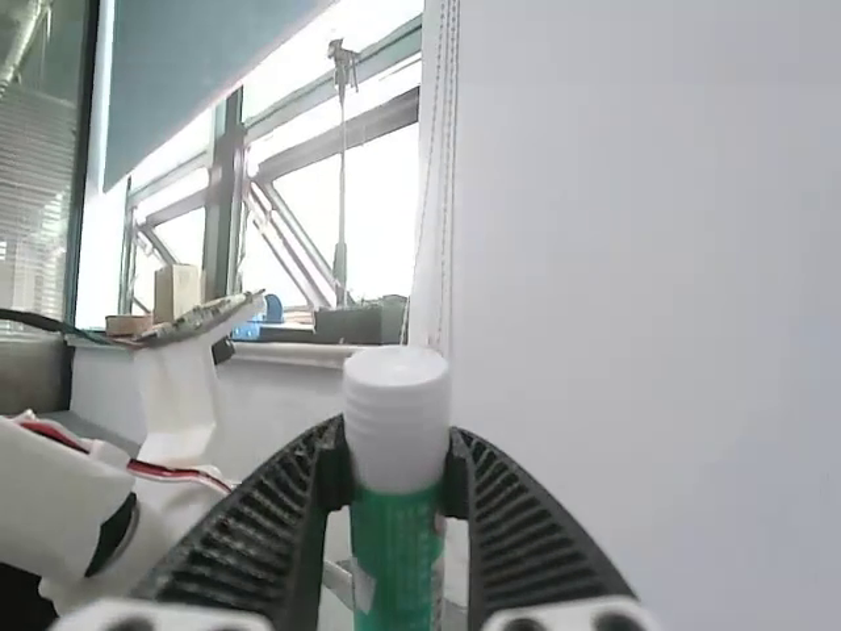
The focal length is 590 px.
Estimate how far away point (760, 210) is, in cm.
43.6
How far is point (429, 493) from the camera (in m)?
0.120
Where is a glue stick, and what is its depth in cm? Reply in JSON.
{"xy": [396, 384], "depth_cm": 11.2}
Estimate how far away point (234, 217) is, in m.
1.580
